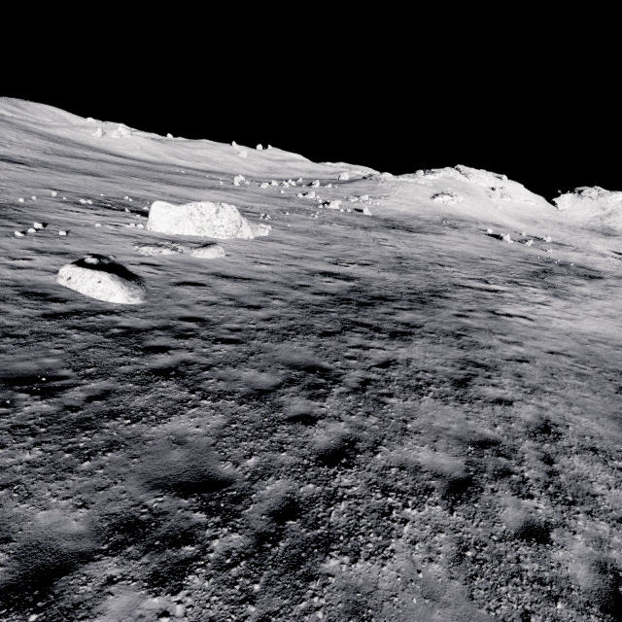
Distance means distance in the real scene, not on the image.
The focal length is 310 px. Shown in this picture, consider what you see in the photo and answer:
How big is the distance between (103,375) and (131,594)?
4.32 metres

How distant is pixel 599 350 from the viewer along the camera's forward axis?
14.1 m

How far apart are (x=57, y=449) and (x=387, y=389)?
660 cm

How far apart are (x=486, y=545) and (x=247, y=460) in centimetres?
378

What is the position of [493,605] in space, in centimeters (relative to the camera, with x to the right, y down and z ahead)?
(224, 363, 382)

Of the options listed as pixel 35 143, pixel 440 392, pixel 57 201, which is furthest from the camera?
pixel 35 143

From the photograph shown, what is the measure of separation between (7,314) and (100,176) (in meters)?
34.9

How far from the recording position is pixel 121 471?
4.52m

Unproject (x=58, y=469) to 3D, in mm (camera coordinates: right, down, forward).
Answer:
(-3551, 2237, 4379)

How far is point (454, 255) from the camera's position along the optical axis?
30781 mm

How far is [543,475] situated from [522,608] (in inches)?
120

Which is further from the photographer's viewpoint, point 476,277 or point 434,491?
point 476,277

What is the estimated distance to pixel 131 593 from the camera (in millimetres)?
3273

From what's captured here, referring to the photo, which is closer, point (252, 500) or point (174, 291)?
point (252, 500)

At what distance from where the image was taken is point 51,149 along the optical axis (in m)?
48.5

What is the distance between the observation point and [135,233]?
17.2m

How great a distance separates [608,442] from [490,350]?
4.51 m

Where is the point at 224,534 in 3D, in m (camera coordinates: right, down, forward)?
(-1.11, 2.87, 4.00)

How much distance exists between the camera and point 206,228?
19609 mm

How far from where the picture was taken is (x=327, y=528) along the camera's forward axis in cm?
432

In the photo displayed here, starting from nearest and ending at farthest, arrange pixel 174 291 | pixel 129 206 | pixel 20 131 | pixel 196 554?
pixel 196 554 → pixel 174 291 → pixel 129 206 → pixel 20 131

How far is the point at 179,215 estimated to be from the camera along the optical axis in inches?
730

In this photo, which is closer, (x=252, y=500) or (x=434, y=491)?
(x=252, y=500)
